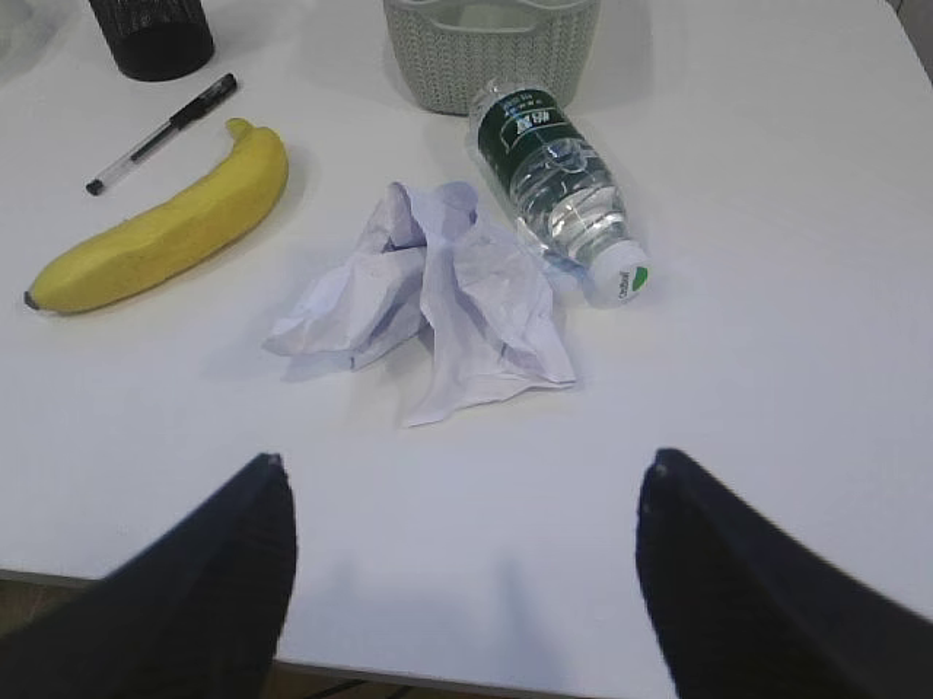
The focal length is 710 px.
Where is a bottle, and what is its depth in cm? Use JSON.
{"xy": [561, 190], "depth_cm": 41.5}
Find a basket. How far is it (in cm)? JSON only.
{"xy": [452, 44], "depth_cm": 47.7}
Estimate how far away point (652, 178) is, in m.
0.489
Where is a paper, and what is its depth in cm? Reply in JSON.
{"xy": [432, 262], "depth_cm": 35.9}
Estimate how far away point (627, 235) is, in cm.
40.3
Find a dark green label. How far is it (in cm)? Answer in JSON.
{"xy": [526, 120], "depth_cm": 43.9}
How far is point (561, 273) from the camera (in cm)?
43.6
